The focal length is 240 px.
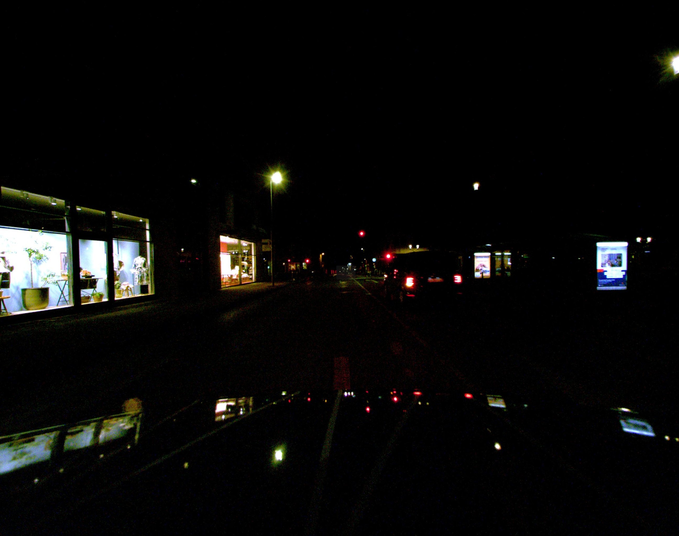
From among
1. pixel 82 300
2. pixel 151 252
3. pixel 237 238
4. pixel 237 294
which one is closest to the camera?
pixel 82 300

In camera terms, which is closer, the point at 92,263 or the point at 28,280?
the point at 28,280

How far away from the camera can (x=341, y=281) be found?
83.9 feet

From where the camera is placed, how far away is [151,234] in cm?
1016

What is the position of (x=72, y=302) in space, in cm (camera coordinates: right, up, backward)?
(-820, -98, -728)

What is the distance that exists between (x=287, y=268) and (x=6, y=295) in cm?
4685

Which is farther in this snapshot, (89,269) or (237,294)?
(237,294)

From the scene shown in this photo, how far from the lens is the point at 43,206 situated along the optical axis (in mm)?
7576

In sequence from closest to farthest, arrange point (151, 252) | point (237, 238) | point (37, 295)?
point (37, 295) < point (151, 252) < point (237, 238)

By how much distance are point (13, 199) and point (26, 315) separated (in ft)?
11.1

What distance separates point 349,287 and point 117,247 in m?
12.8

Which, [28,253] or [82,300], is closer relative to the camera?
[28,253]

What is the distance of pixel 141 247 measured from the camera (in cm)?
1117

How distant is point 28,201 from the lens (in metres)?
6.84

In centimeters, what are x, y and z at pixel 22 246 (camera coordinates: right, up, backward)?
(-907, 69, -680)

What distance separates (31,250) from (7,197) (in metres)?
1.48

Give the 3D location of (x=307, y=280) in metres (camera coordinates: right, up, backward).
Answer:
(-3.84, -1.19, -27.66)

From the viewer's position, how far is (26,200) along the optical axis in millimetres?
6553

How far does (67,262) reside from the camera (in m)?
7.16

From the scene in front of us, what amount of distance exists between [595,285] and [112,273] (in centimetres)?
1826

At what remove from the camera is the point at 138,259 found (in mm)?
10911

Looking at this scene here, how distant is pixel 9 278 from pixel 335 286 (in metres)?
15.1

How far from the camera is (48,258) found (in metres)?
7.36
